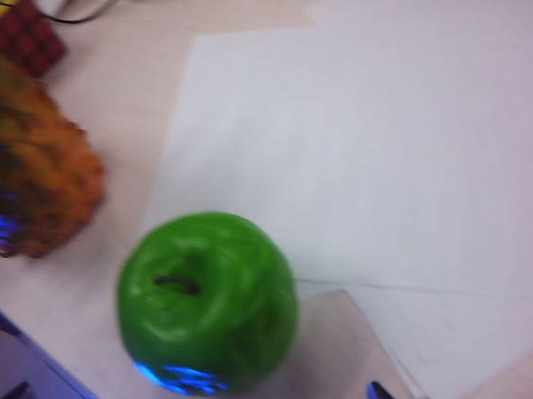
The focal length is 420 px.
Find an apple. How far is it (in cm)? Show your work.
Position in the image: (206, 299)
Opposite edges: (195, 214), (218, 392)
Size in the image = sqrt((218 - 195)^2 + (392 - 214)^2) = 179 px
Real size: about 7.4 cm
Depth = focal length * real size / size in the image = 420 * 7.4 / 179 = 17.4 cm
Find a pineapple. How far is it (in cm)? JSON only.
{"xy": [20, 178], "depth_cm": 21.5}
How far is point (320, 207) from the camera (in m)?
0.249
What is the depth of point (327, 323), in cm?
21.6
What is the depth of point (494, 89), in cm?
26.3
